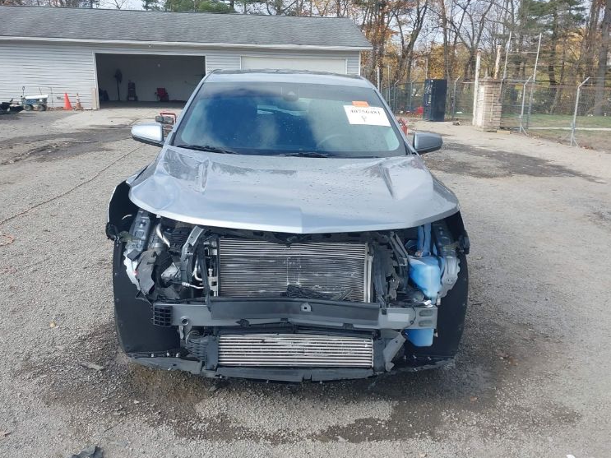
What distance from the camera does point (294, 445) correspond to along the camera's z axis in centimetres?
279

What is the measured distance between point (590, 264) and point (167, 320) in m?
4.61

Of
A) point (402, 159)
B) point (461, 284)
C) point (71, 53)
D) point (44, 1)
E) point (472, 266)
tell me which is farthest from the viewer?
point (44, 1)

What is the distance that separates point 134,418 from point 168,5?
4678cm

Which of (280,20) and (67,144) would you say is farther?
(280,20)

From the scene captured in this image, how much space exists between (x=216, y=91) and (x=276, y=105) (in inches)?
21.5

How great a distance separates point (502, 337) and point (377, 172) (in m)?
1.59

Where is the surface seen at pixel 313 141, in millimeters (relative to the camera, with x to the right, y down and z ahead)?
(59, -630, 4039)

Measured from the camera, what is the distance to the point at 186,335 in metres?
2.91

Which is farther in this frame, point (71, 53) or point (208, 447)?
point (71, 53)

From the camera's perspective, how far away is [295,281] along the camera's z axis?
2.91m

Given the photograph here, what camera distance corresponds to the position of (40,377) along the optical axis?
10.7 feet

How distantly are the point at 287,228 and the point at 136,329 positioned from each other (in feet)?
3.55

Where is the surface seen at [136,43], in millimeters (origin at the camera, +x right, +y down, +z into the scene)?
(-7370, -8087, 24181)

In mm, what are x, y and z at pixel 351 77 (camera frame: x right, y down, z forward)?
(430, -1415, 5227)

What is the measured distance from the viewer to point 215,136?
4.00 metres

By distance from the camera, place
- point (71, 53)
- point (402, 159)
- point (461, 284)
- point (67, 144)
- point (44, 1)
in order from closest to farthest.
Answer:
1. point (461, 284)
2. point (402, 159)
3. point (67, 144)
4. point (71, 53)
5. point (44, 1)

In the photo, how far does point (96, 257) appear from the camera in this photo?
5.28 m

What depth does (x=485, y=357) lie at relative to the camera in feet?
12.4

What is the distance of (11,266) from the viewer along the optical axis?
4994 mm

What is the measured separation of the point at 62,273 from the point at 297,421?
288cm

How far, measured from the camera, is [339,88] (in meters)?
4.74

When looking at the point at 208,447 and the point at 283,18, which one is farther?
the point at 283,18
